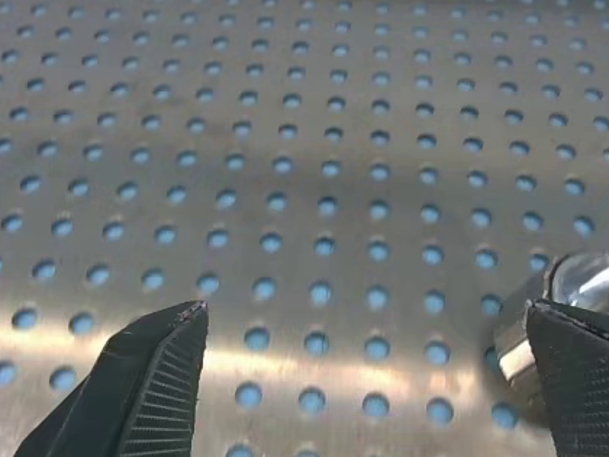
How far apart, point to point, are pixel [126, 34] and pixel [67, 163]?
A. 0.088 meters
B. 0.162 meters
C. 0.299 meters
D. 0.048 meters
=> A
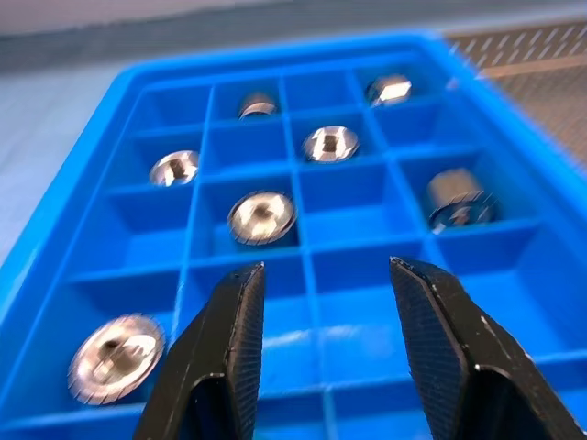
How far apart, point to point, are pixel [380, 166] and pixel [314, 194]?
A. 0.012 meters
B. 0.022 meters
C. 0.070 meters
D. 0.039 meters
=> D
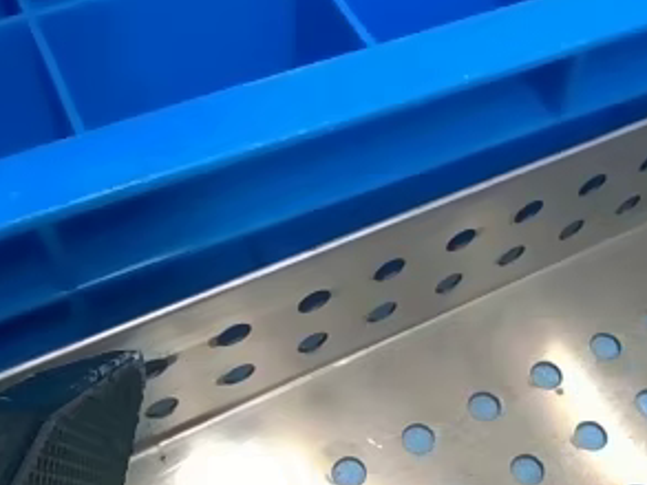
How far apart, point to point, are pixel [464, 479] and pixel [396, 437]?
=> 0.016 meters
